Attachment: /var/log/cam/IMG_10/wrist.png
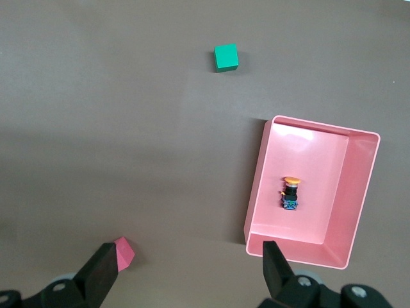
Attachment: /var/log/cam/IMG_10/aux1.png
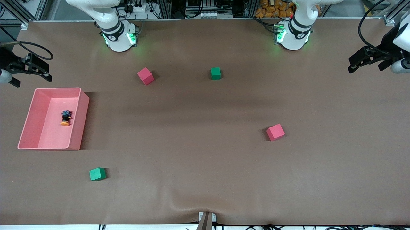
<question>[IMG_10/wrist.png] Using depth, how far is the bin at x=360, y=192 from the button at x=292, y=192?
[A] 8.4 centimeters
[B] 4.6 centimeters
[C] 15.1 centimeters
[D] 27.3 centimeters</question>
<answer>C</answer>
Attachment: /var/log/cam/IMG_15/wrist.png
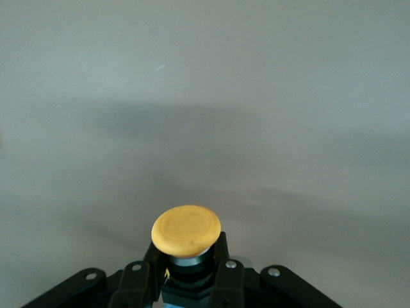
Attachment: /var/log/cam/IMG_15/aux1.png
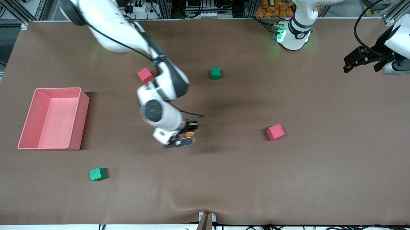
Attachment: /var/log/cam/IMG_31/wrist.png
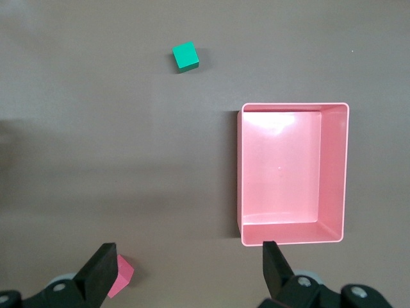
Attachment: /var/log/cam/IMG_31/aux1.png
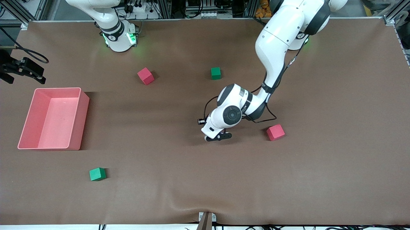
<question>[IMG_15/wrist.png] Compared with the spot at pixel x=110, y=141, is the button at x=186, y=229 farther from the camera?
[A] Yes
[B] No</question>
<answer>B</answer>
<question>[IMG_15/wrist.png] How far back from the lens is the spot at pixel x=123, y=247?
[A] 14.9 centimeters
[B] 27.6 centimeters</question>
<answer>B</answer>
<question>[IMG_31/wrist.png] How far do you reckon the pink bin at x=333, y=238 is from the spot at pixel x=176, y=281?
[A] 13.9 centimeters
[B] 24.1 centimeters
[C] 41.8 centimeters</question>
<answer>C</answer>
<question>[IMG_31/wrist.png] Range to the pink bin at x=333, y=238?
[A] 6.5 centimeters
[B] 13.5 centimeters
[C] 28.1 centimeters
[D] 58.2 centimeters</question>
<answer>D</answer>
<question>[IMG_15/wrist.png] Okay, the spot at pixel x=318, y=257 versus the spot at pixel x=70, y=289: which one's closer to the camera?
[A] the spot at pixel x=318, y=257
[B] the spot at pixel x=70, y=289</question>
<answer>B</answer>
